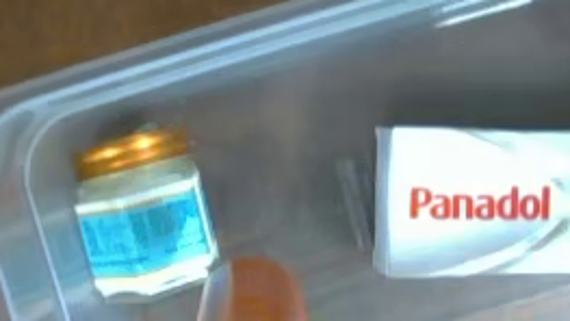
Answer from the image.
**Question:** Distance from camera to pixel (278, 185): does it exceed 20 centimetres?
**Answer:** yep

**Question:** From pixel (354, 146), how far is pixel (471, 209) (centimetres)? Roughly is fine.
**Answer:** 5 centimetres

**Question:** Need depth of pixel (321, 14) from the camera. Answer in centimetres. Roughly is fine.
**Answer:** 17 centimetres

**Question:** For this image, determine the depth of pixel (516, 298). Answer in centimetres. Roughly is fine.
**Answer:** 27 centimetres

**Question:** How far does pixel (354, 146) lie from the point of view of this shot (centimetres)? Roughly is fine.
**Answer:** 27 centimetres

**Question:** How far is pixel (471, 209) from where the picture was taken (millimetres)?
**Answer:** 238 millimetres

